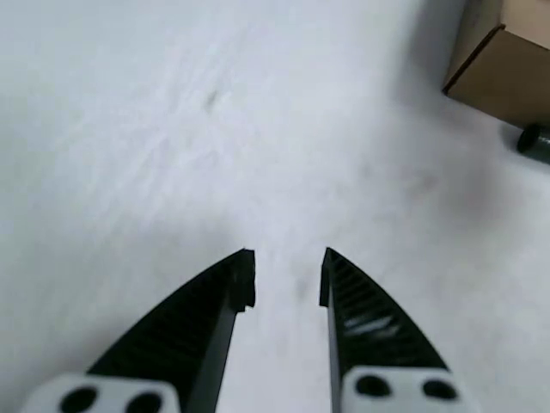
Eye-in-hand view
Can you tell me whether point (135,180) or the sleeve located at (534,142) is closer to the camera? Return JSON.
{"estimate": "point (135,180)"}

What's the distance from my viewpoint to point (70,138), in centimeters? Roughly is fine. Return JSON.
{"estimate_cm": 18}

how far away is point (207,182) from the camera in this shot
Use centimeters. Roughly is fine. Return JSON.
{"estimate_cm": 18}

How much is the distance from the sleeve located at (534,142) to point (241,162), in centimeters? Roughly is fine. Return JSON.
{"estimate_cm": 17}

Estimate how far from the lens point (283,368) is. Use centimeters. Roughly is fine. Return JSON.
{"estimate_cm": 16}

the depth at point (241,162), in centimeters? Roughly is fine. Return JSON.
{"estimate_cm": 19}

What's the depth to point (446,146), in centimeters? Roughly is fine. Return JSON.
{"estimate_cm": 22}

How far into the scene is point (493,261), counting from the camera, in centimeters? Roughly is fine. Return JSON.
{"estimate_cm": 19}

